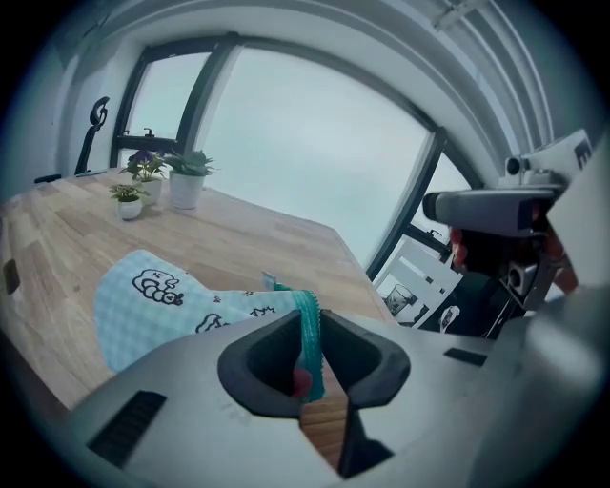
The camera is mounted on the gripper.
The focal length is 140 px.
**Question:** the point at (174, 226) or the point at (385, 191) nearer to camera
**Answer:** point at (174, 226)

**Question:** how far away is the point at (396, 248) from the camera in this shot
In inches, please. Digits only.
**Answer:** 45

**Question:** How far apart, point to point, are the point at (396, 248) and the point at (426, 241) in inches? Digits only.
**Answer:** 16

